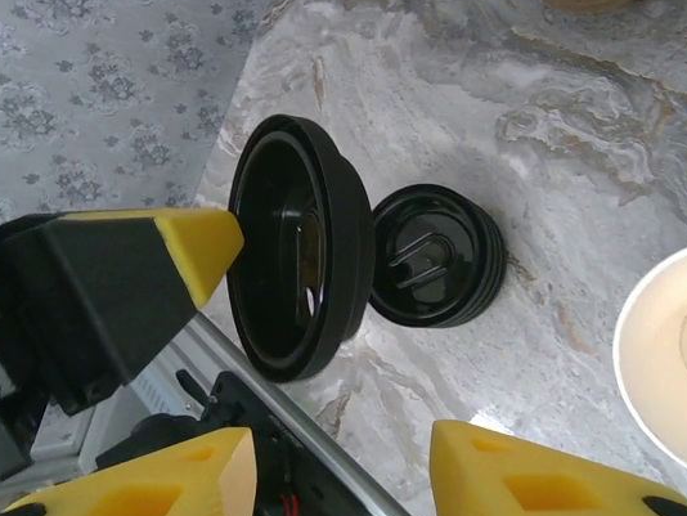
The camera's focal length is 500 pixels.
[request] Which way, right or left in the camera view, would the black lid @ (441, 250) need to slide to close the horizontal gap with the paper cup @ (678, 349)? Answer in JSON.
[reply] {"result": "right"}
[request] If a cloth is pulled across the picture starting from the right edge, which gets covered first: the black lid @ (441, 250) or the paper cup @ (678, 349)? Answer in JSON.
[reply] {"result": "the paper cup"}
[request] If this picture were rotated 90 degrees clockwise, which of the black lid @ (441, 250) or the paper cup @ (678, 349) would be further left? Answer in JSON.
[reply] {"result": "the paper cup"}
